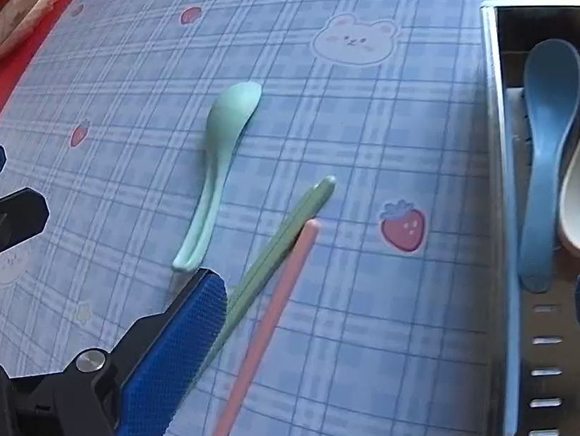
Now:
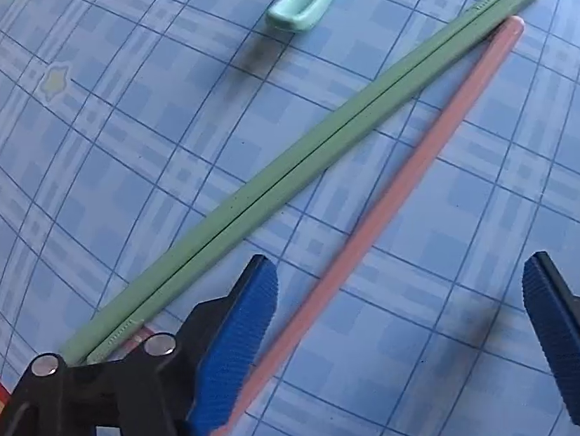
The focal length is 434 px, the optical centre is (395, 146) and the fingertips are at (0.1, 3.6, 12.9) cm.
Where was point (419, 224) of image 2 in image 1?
[273, 366]
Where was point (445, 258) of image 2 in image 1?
[290, 383]
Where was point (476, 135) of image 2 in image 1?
[296, 307]
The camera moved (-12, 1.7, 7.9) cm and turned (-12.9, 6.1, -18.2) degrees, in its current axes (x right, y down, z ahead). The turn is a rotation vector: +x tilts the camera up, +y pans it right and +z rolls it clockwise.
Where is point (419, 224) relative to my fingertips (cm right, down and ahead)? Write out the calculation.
Same point in image 1: (273, 366)
Lens distortion: too large to triangulate
Depth by eye ≈ 13.3 cm
Right of the camera = (x - centre x) · depth / focal length = (419 - 395) · 13.3 / 434 = 0.7 cm
Down from the camera = (y - centre y) · depth / focal length = (224 - 146) · 13.3 / 434 = 2.4 cm
From the fingertips = (right, down, depth) - fingertips = (0.7, 2.4, 13.3) - (0.1, 3.6, 12.9) = (0.6, -1.2, 0.4) cm
Between the fingers? maybe
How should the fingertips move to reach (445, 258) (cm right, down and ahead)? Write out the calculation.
Same point in image 1: (290, 383)
Lens distortion: too large to triangulate
Depth by eye ≈ 13.0 cm
Right of the camera = (x - centre x) · depth / focal length = (445 - 395) · 13.0 / 434 = 1.5 cm
Down from the camera = (y - centre y) · depth / focal length = (258 - 146) · 13.0 / 434 = 3.4 cm
From the fingertips = (right, down, depth) - fingertips = (1.5, 3.4, 13.0) - (0.1, 3.6, 12.9) = (1.4, -0.2, 0.1) cm
Between the fingers? yes
